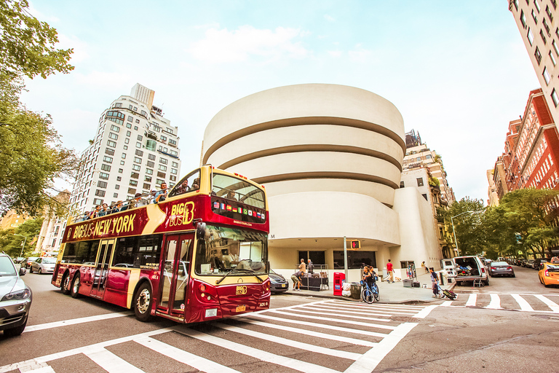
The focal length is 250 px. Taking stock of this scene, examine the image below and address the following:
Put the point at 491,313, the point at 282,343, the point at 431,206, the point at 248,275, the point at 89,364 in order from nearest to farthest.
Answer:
the point at 89,364 < the point at 282,343 < the point at 248,275 < the point at 491,313 < the point at 431,206

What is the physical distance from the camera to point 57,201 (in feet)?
61.8

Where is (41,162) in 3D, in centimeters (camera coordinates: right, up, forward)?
(-1379, 137, 1470)

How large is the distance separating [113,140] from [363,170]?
56902 mm

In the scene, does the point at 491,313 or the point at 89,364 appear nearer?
the point at 89,364

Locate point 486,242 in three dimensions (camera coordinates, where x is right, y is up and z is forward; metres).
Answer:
(36.36, -9.90, 44.59)

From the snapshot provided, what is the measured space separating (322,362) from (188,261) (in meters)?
3.76

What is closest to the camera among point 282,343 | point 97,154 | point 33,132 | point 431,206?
point 282,343

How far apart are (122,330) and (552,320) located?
463 inches

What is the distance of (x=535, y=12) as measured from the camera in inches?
1214

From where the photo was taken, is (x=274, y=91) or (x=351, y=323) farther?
(x=274, y=91)

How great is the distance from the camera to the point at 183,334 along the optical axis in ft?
19.8

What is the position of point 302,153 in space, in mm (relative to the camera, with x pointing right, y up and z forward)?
(2488, 3594, 27562)

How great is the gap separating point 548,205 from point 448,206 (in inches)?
924

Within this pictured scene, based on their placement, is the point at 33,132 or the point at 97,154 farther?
the point at 97,154

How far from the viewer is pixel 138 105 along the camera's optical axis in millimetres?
68125

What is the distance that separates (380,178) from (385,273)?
1088cm

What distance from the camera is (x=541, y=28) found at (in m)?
30.1

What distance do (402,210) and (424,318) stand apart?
28.5m

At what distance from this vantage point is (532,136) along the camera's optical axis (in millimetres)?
49281

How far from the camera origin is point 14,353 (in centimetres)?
448

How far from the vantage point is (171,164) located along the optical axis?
69125 millimetres

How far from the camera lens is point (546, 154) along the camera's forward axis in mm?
42312
